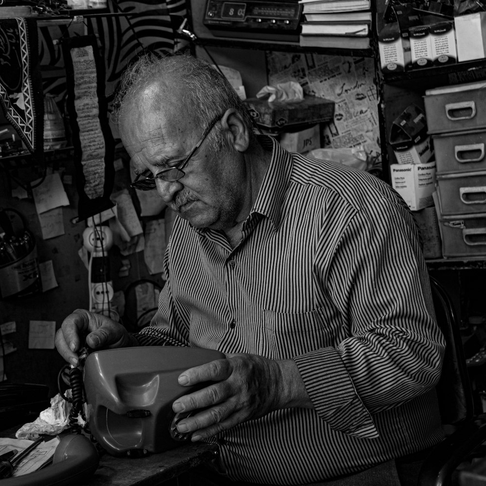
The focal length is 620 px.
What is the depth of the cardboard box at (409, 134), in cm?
232.0
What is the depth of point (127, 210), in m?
2.83
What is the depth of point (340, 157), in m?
2.76
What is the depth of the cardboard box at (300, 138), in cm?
280.5
